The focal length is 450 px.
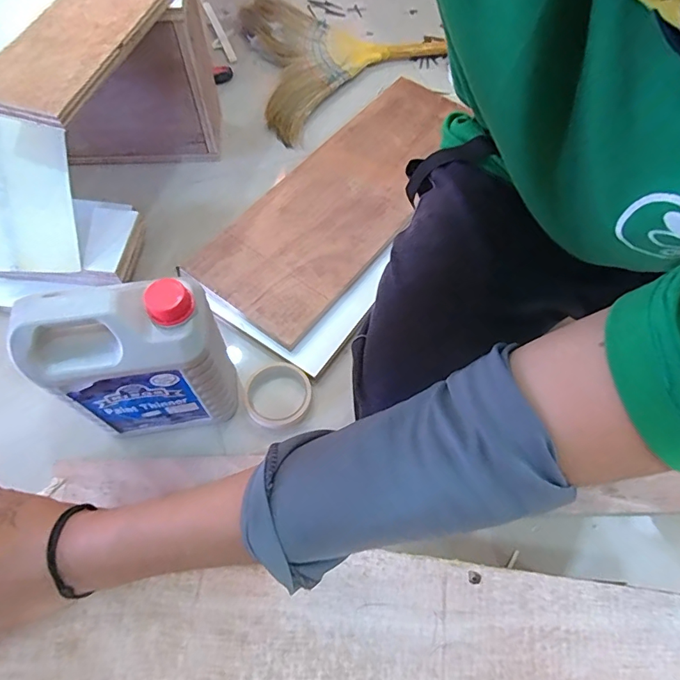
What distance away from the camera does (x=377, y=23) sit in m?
1.085

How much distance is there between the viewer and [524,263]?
38.7 centimetres

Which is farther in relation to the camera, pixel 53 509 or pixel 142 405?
pixel 142 405

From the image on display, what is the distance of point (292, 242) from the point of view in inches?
28.57

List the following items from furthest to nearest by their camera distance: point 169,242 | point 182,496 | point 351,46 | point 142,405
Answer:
point 351,46 → point 169,242 → point 142,405 → point 182,496

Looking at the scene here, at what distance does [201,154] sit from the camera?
2.759 ft

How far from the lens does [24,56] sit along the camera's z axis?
532 millimetres

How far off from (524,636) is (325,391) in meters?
0.400

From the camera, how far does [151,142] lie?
80.4 centimetres

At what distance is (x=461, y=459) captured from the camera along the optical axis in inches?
7.23

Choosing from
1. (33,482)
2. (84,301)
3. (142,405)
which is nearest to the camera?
(84,301)

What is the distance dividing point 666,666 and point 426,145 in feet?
2.629

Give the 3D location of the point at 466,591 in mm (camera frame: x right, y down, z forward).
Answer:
(86, 171, 300)

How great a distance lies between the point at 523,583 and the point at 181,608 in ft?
0.754

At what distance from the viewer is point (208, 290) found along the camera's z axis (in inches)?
26.67

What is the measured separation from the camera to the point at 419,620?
0.291m

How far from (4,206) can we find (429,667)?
0.751 m

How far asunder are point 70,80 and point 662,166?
1.929ft

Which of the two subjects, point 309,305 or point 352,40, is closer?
point 309,305

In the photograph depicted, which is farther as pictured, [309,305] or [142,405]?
[309,305]

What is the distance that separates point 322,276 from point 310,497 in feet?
1.669

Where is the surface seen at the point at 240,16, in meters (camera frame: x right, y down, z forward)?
(-0.222, -0.723, 1.027)

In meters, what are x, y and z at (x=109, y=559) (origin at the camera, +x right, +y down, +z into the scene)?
(-0.131, 0.125, 0.254)
